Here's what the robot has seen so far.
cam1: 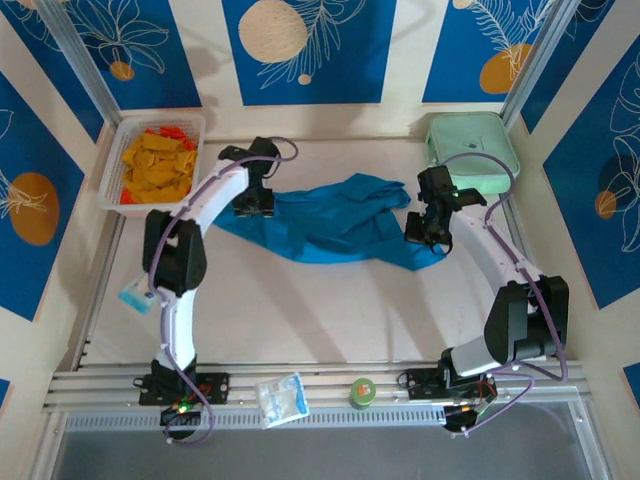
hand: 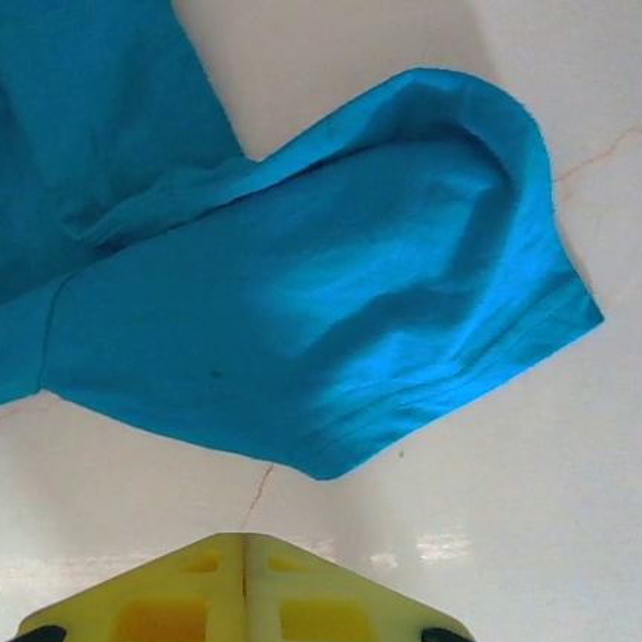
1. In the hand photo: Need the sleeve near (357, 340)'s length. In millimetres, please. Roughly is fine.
152 millimeters.
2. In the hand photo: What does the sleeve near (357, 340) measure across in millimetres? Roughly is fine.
104 millimeters.
